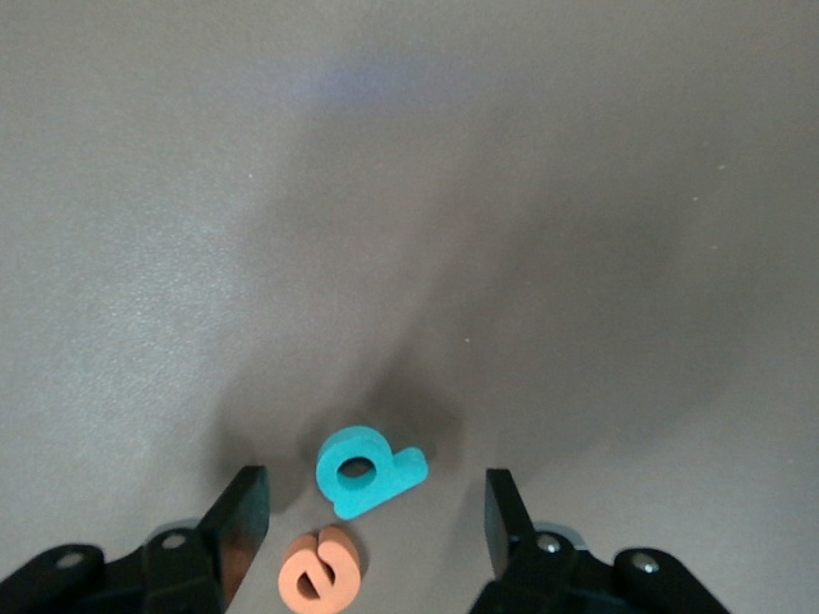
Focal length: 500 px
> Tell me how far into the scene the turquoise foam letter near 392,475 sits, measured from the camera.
151mm
